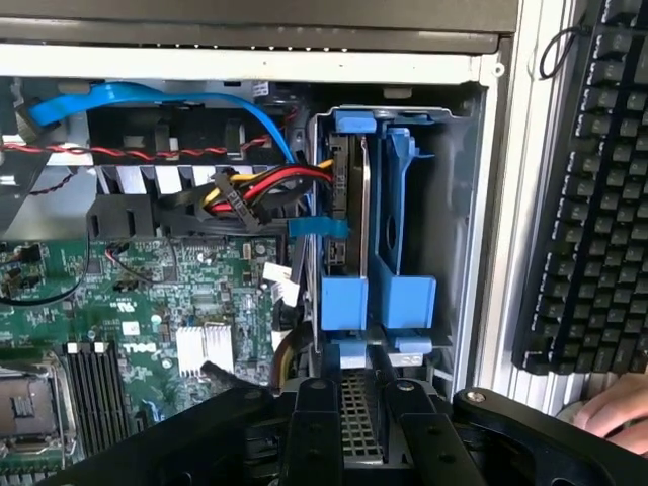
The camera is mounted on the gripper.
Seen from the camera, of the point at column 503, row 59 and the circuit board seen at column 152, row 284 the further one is the circuit board seen at column 152, row 284.
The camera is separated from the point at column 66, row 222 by 31 centimetres.
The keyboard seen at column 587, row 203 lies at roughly 32 centimetres from the camera.
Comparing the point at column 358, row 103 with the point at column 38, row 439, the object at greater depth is the point at column 38, row 439.
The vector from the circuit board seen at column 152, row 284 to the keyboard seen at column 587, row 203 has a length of 36 centimetres.
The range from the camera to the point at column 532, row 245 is 37 centimetres.
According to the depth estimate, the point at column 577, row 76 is 32 centimetres from the camera.
